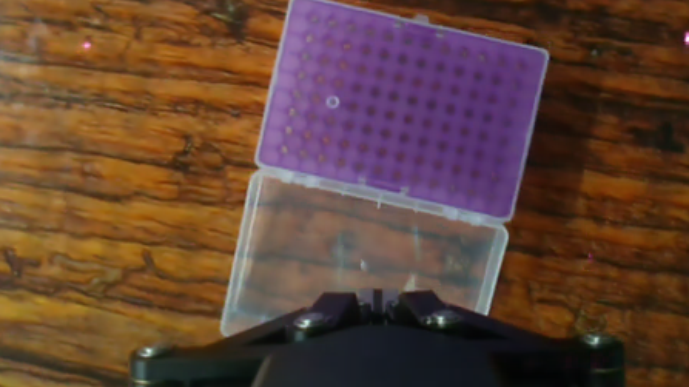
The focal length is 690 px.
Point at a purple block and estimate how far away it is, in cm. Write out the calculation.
Location: (403, 105)
Endpoints: (272, 77), (530, 136)
Size in pixels = sqrt((530 - 272)^2 + (136 - 77)^2) = 265 px
Actual size: about 12.1 cm
Distance = focal length * actual size / size in pixels = 690 * 12.1 / 265 = 31.5 cm
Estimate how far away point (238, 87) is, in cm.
36.5
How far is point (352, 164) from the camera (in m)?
0.32
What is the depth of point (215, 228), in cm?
36.5
